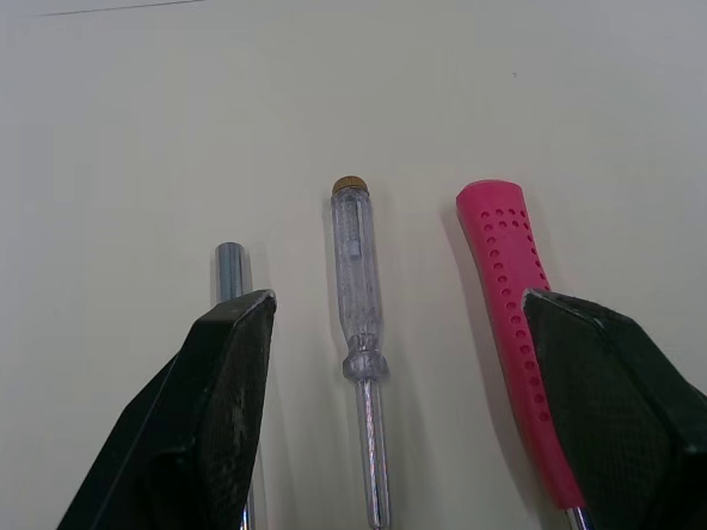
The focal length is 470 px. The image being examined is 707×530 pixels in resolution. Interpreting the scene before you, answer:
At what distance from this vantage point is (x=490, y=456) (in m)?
0.130

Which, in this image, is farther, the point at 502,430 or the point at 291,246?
the point at 291,246

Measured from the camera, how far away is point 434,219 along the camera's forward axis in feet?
0.558

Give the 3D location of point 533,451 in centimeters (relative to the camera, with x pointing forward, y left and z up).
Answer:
(12.6, -4.8, -5.0)

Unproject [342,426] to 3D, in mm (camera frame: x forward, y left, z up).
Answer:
(134, 3, -46)

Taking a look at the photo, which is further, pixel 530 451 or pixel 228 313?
pixel 530 451

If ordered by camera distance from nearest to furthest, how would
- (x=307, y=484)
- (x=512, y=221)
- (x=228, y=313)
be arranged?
(x=228, y=313) → (x=307, y=484) → (x=512, y=221)

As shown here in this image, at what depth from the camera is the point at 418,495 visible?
0.124 meters

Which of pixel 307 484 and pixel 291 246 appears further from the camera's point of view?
pixel 291 246

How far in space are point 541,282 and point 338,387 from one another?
0.231ft

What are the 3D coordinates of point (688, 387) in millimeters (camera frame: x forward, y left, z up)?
(63, -46, -17)

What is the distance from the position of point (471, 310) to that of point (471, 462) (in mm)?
46

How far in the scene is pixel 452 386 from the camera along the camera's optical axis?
0.140 metres

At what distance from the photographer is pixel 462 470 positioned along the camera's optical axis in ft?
0.419

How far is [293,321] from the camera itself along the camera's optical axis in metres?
0.150

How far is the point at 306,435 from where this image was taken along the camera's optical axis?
13.2cm

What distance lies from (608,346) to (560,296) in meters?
0.023

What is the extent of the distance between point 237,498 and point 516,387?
0.287 ft

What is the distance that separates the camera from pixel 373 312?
145 mm

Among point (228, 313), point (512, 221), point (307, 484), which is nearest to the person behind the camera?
point (228, 313)

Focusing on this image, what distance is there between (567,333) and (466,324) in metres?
0.067

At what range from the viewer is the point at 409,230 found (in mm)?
167

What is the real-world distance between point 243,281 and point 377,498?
7.6 centimetres
